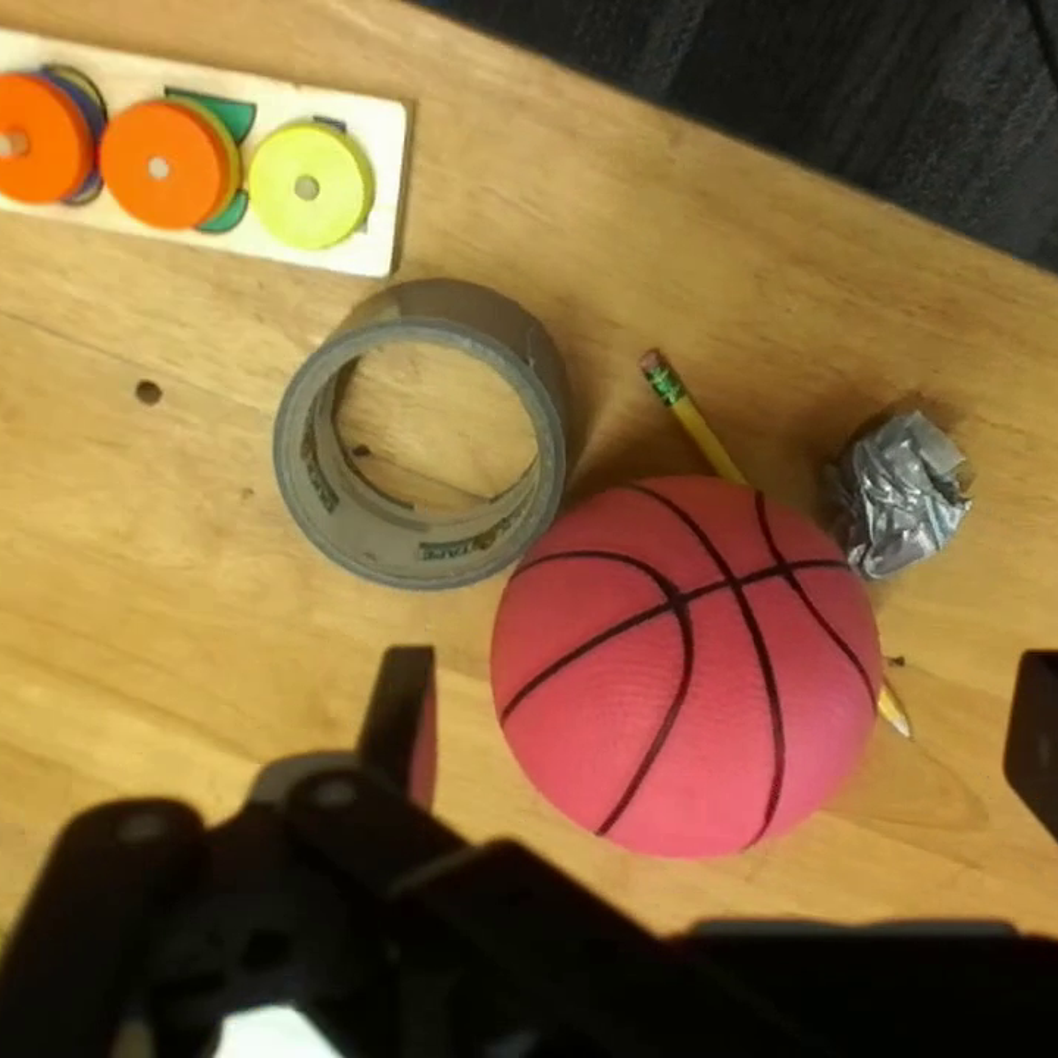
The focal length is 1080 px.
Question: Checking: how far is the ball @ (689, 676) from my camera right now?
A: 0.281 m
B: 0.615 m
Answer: A: 0.281 m

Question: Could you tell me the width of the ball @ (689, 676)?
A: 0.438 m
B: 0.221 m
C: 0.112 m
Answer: C: 0.112 m

